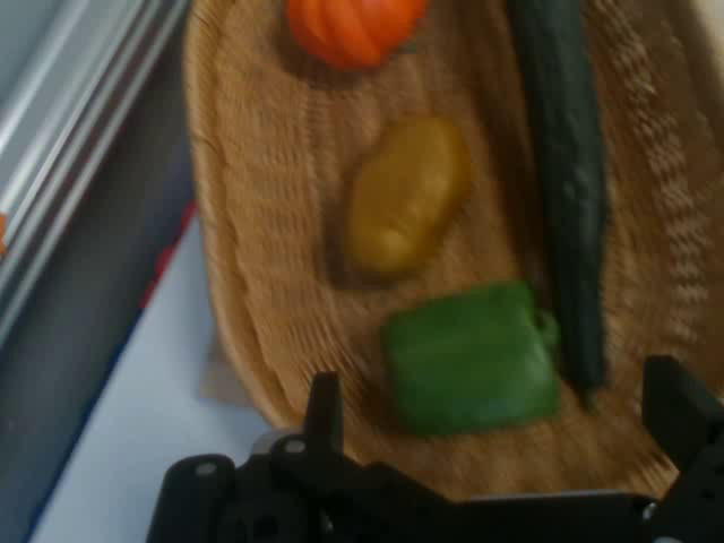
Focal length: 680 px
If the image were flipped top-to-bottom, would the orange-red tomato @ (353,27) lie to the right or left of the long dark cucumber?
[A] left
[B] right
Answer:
A
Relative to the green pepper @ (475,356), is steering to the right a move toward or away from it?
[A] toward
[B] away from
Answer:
A
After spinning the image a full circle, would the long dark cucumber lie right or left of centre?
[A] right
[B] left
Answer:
A
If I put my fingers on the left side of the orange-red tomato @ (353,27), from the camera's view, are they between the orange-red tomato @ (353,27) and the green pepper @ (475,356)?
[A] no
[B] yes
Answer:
A
